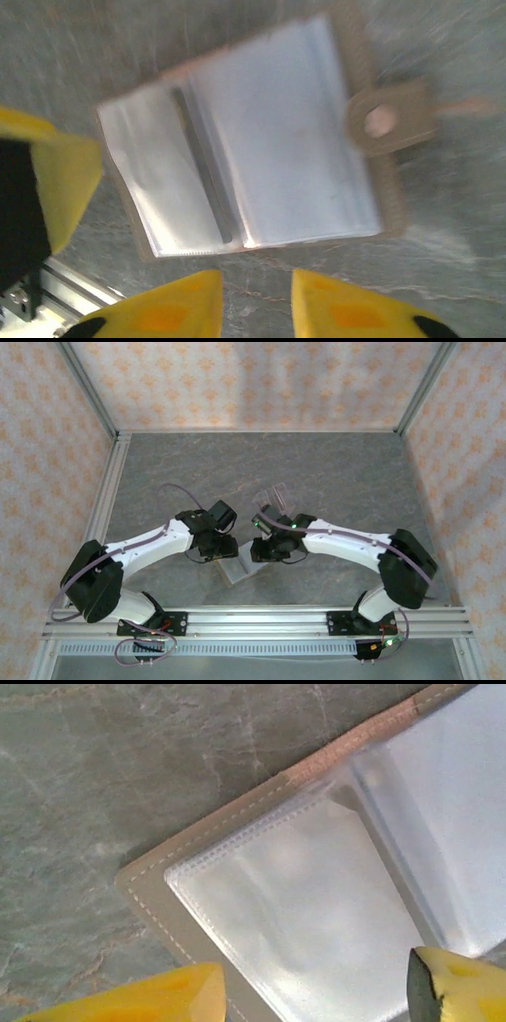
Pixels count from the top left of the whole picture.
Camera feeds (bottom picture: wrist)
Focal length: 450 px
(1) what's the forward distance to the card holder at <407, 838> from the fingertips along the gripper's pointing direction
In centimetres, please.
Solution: 5.9 centimetres
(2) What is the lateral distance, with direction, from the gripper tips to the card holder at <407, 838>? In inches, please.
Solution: Right: 1.2 inches
